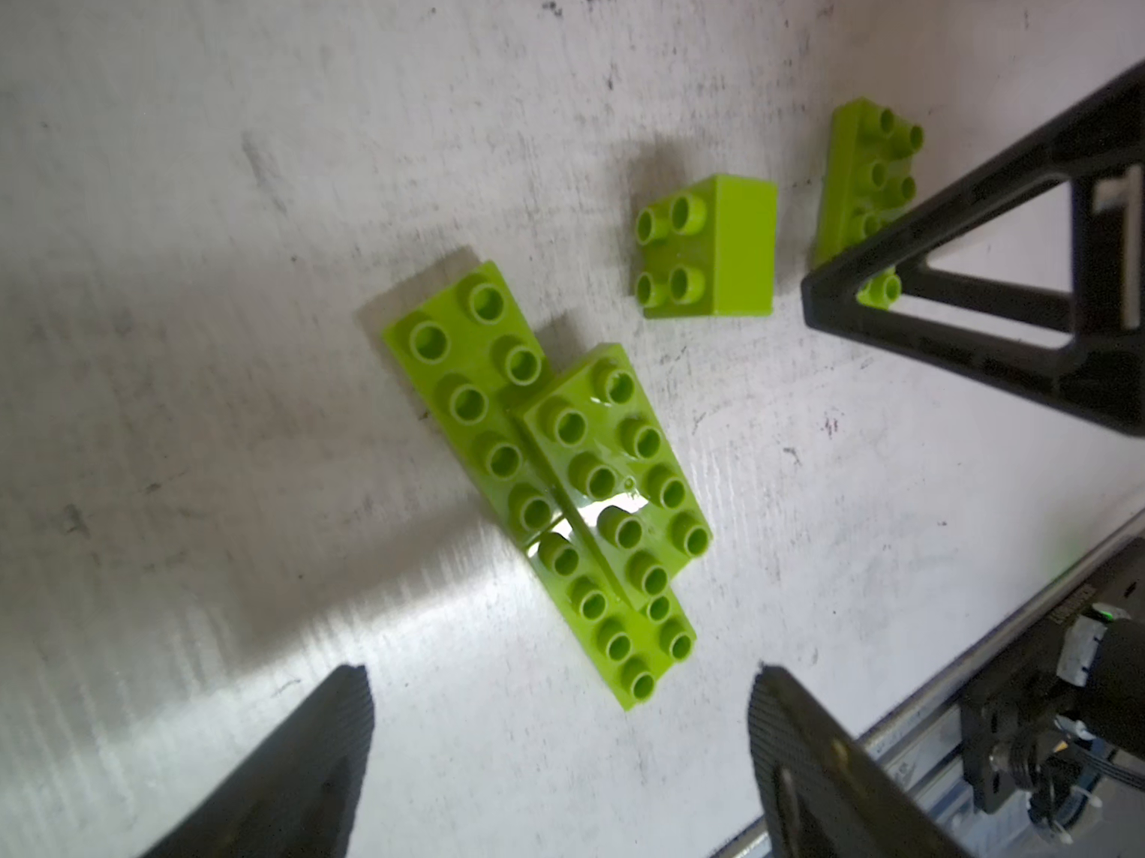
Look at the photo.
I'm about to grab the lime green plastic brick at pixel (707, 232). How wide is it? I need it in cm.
3.5 cm
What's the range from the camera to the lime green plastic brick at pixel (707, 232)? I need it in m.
0.122 m
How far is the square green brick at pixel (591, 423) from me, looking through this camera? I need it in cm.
12.6 cm
